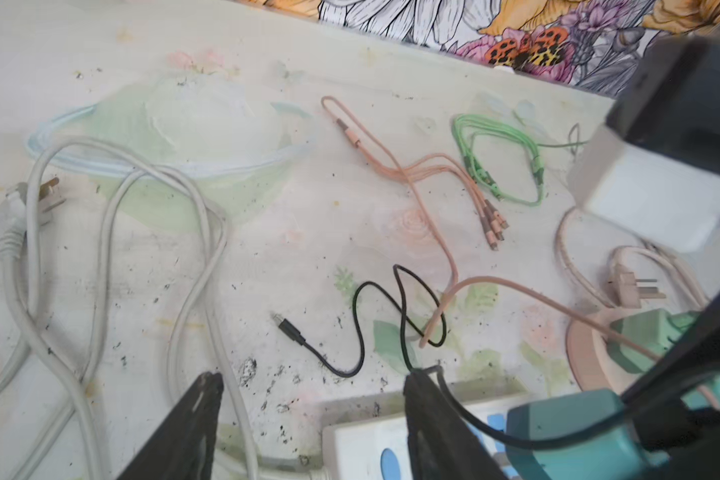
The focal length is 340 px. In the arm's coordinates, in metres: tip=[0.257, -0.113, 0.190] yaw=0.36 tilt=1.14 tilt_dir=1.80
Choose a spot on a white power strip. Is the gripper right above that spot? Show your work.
White power strip: at (364, 447)
Going straight down, the gripper lands at: (244, 443)
Error right in the picture ≈ 0.075 m
Error up in the picture ≈ -0.003 m
Picture right, in the arm's axes = (cos(yaw), sin(yaw)) = (cos(0.36), sin(0.36)) = (0.936, 0.352)
Picture up, in the arm's axes = (-sin(yaw), cos(yaw)) = (-0.352, 0.936)
Move = error right · picture right + error up · picture up = 0.075 · (0.936, 0.352) + (-0.003) · (-0.352, 0.936) = (0.071, 0.024) m
New position = tip + move = (0.257, -0.113) + (0.071, 0.024) = (0.328, -0.089) m
Length of the move = √(0.071² + 0.024²) = 0.075 m
Lined up (within 0.02 m)? 0.075 ≥ 0.02, so no
